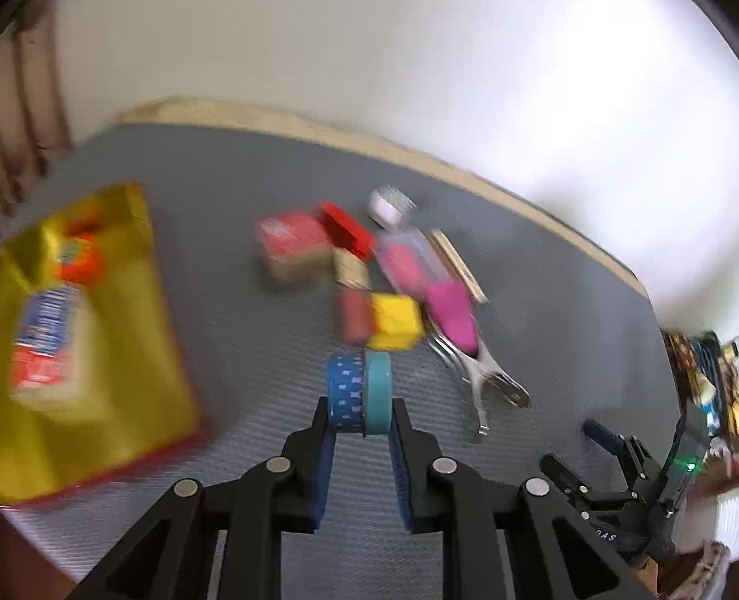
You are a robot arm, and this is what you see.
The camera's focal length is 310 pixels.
Which has the larger distance to the camera, the bench at (246,339) or the surface at (206,126)?
Answer:
the surface at (206,126)
What distance is the tape rolls at (359,397) from the camera at?
Answer:
roughly 3.8 inches
How far back is the surface at (506,185) relative to the tin at (131,379), as seen by the camera?
Answer:
roughly 12.2 inches
camera to the surface at (456,501) distance pls
Answer:
roughly 2.4 inches
Range to the surface at (225,110)?
Answer:
roughly 15.3 inches
If I'm looking through this camera, how far away is the surface at (547,177)?
Answer:
roughly 17.5 inches
Say the depth of the surface at (391,546).
Answer:
roughly 6.5 inches
